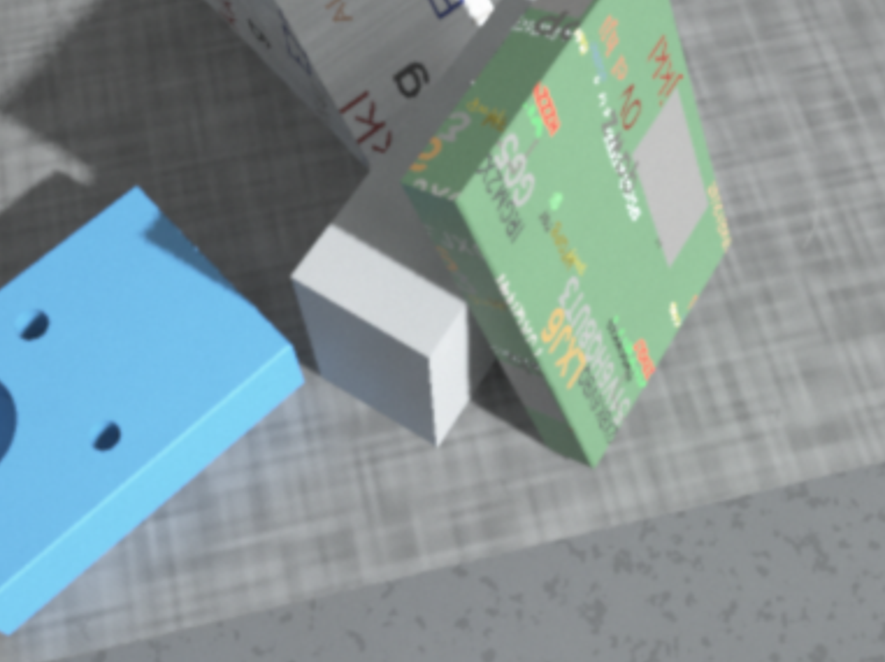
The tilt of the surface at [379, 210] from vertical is 90 deg.
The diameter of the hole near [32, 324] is 7 millimeters.
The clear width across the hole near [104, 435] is 7 millimeters.
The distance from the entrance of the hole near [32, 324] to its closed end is 12 millimeters.
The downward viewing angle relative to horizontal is 67 deg.
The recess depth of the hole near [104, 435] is 9 millimeters.
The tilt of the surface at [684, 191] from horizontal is 69 deg.
